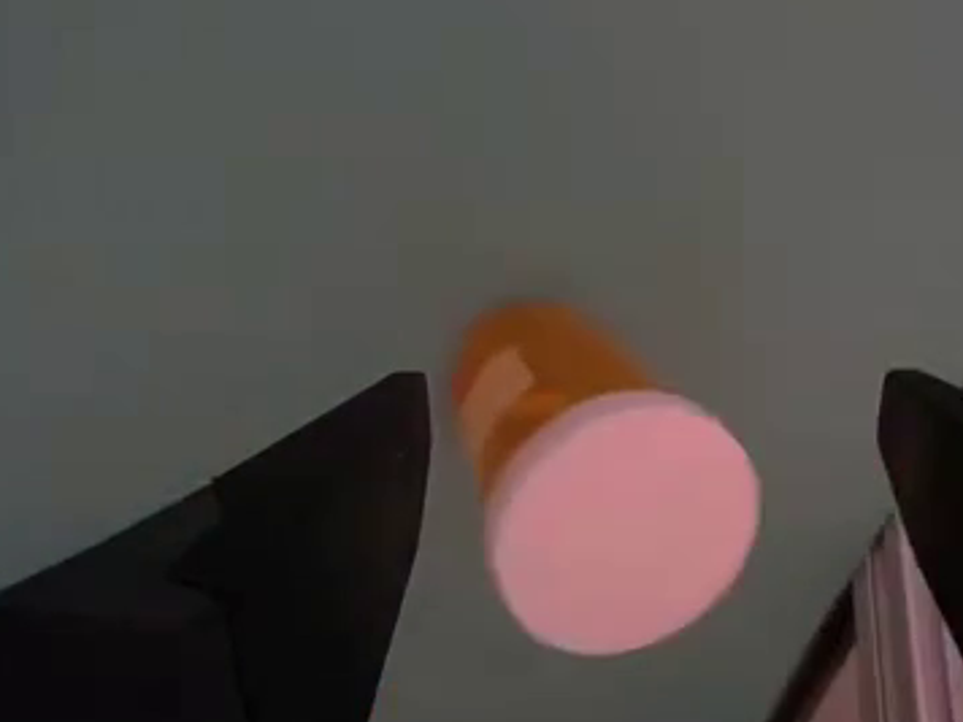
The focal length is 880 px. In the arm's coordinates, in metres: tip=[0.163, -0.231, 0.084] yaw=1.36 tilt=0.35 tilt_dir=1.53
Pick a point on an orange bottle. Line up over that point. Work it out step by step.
Orange bottle: at (585, 485)
Where the gripper would land: (476, 230)
Error right in the picture ≈ 0.001 m
Error up in the picture ≈ -0.027 m
Picture right, in the arm's axes = (cos(yaw), sin(yaw)) = (cos(1.36), sin(1.36)) = (0.209, 0.978)
Picture up, in the arm's axes = (-sin(yaw), cos(yaw)) = (-0.978, 0.209)
Move = error right × picture right + error up × picture up = 0.001 × (0.209, 0.978) + (-0.027) × (-0.978, 0.209) = (0.027, -0.005) m
New position = tip + move = (0.163, -0.231) + (0.027, -0.005) = (0.190, -0.236) m
Length of the move = √(0.027² + (-0.005)²) = 0.027 m
Already lined up (within 0.02 m)? 0.027 ≥ 0.02, so no
